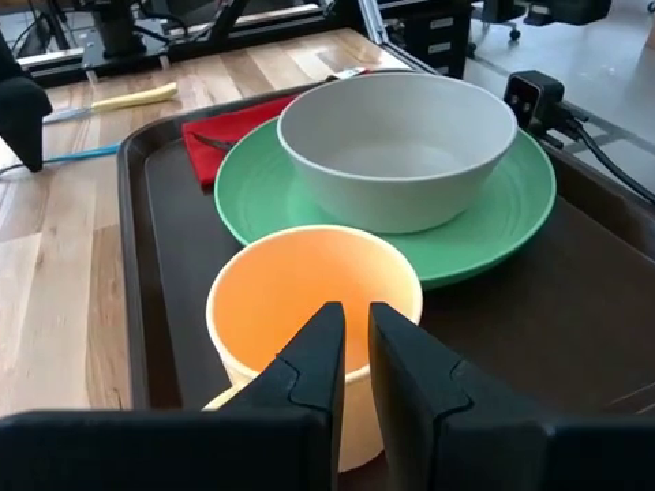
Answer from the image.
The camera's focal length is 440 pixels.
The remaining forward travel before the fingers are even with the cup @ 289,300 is 105 mm.
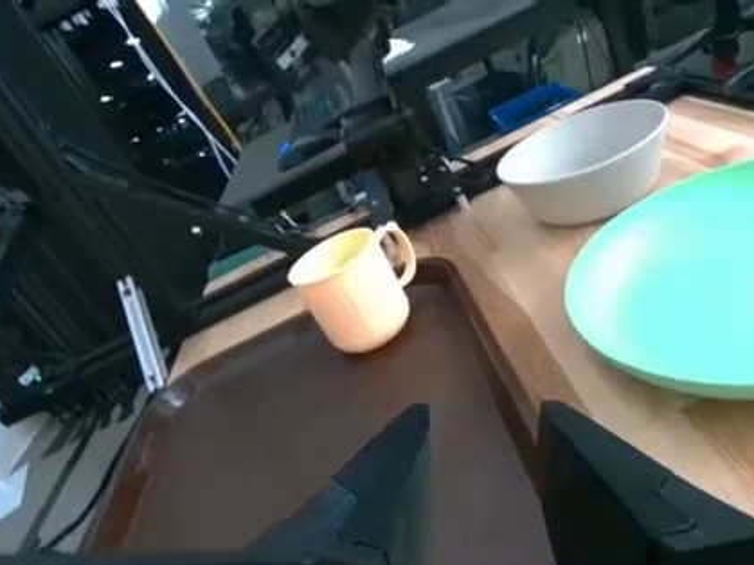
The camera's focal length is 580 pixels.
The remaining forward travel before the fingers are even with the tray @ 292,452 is 306 mm.
